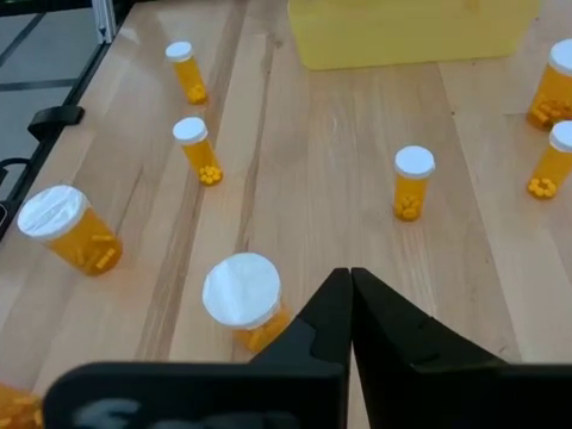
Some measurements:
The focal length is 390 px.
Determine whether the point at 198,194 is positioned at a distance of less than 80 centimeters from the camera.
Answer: yes
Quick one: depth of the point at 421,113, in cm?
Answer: I'd estimate 37.1 centimeters.
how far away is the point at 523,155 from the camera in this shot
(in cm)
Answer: Roughly 32.2 centimeters from the viewpoint.
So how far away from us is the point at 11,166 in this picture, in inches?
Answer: I'd estimate 16.2 inches.
